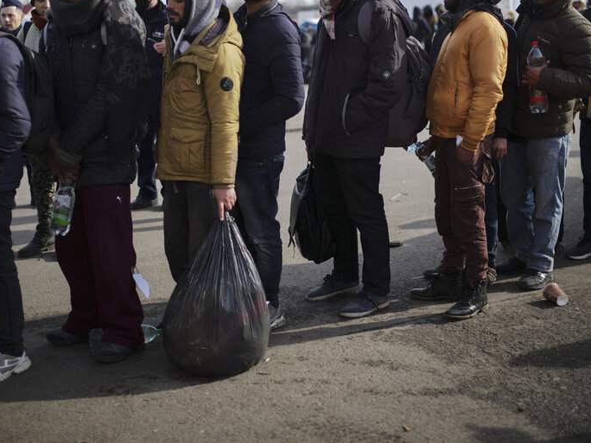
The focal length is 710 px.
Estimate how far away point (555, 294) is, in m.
4.32
